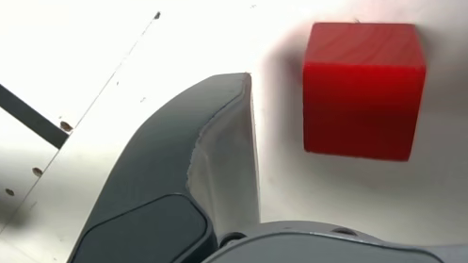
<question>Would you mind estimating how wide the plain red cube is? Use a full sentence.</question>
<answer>The width across the plain red cube works out to 3.9 cm.</answer>
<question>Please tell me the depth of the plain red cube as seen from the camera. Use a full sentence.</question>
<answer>The plain red cube is at a depth of 12.4 cm.</answer>
